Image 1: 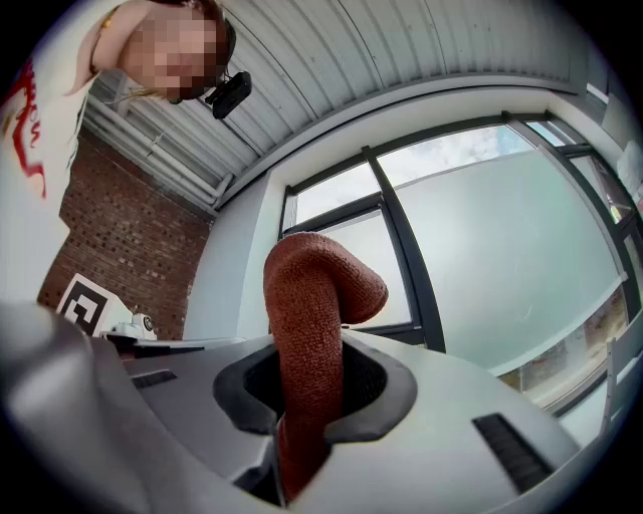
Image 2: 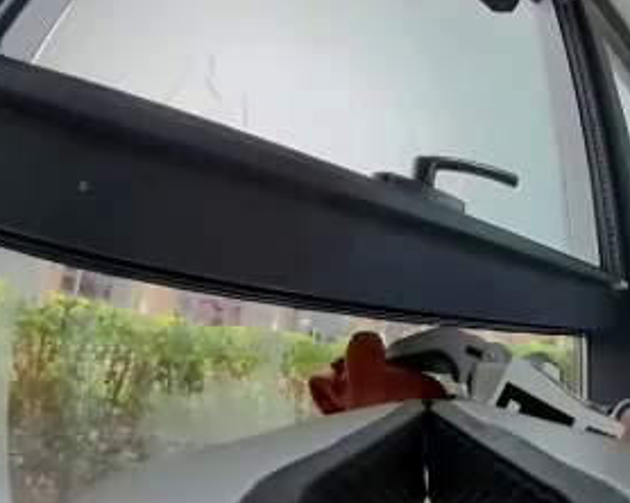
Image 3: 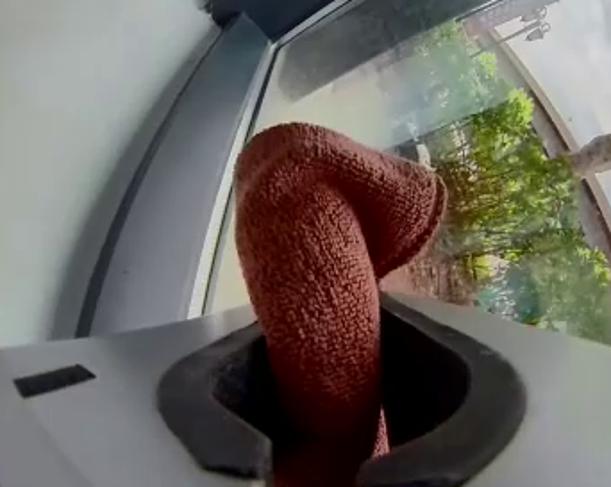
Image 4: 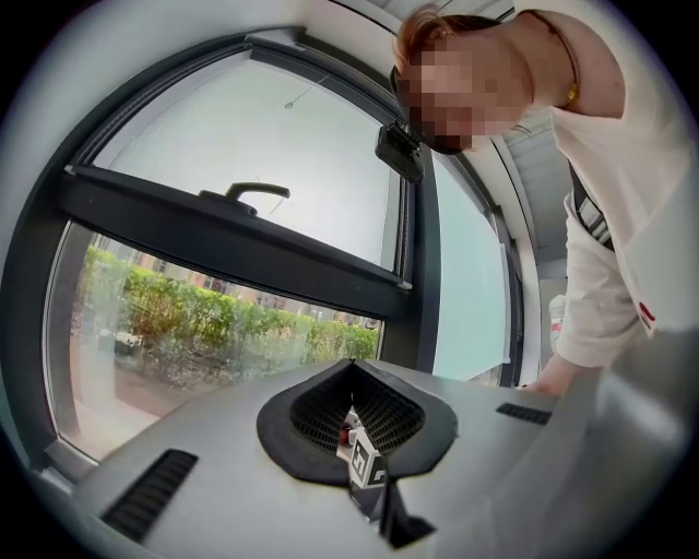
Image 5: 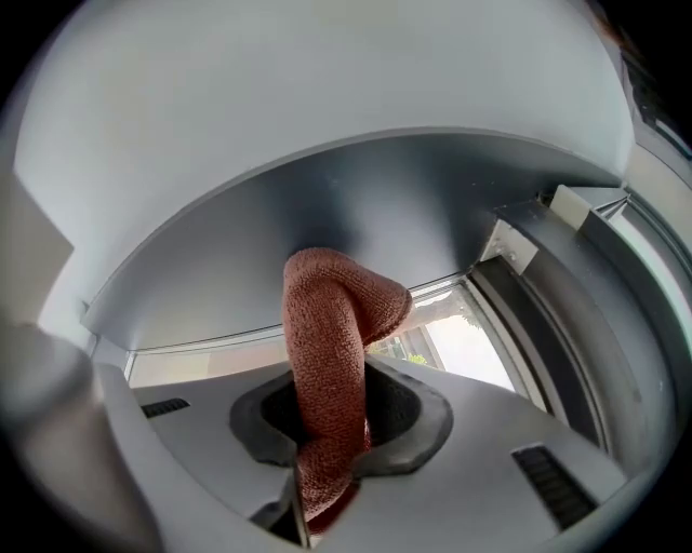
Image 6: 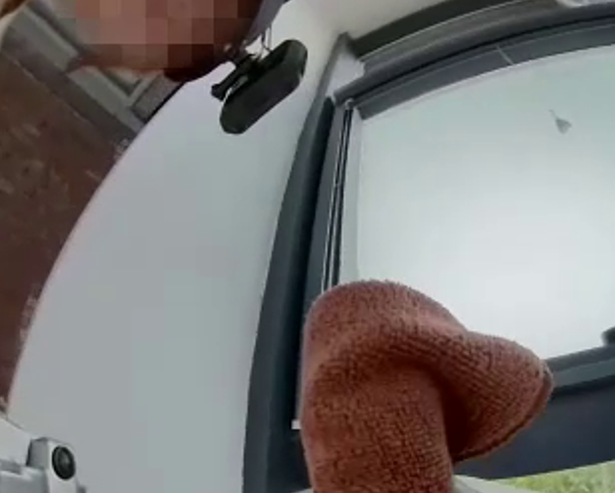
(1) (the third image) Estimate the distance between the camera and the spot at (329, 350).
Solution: 79 mm
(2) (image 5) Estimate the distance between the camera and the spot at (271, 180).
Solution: 63 mm
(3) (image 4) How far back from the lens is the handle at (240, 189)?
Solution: 255 mm
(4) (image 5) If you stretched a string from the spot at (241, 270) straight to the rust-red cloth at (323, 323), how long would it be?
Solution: 69 mm
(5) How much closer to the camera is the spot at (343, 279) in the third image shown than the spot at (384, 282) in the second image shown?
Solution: 188 mm
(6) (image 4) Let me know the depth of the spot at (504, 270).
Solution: 1406 mm
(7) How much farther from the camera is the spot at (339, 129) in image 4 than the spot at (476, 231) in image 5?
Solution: 348 mm
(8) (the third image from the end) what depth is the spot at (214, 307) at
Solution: 257 mm
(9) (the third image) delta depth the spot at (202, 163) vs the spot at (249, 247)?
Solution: 170 mm
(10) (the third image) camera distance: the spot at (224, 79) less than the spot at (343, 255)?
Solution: nope
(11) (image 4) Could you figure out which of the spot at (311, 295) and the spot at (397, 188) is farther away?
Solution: the spot at (397, 188)
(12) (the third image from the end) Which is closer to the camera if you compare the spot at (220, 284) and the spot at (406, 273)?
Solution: the spot at (220, 284)
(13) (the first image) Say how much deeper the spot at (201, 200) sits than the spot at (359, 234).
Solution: 535 mm
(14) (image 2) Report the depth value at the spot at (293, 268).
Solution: 239 mm
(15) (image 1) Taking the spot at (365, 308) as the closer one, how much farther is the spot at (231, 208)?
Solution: 1609 mm
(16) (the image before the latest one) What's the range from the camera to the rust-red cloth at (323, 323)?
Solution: 68 mm
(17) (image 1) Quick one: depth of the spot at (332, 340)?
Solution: 72 mm
